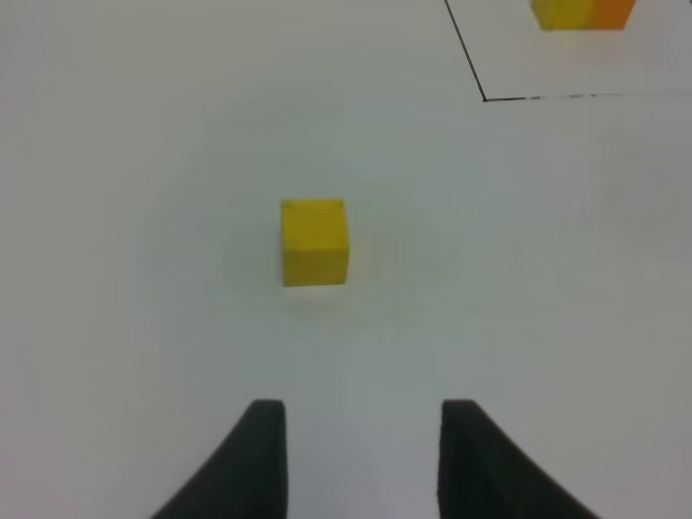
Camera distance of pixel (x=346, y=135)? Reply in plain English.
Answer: Roughly 48.7 centimetres.
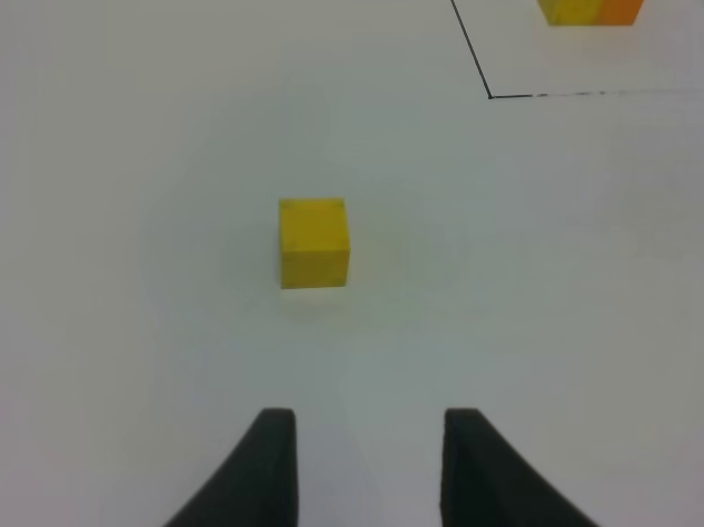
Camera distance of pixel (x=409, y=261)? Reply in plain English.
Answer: Roughly 42.1 centimetres.
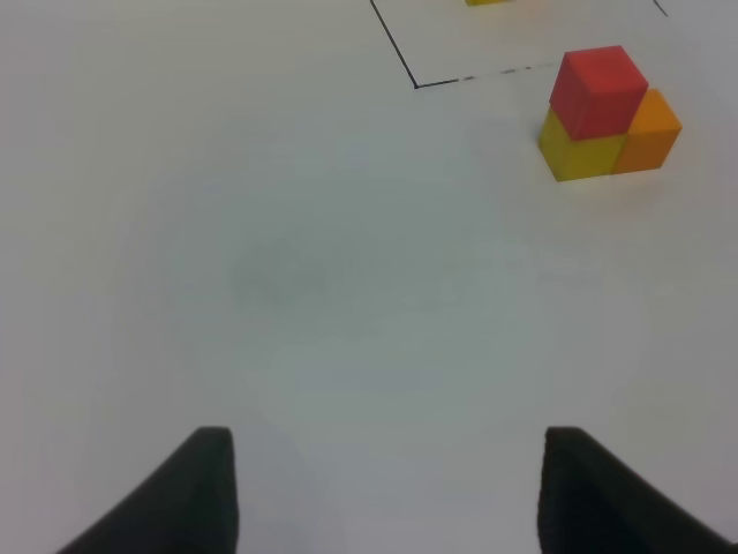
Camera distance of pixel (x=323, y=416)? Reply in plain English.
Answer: Roughly 36.0 centimetres.
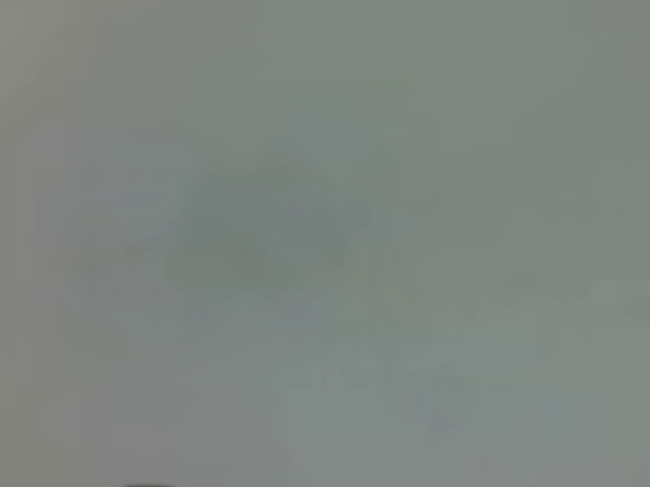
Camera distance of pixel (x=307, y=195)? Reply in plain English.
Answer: Roughly 42.9 centimetres.
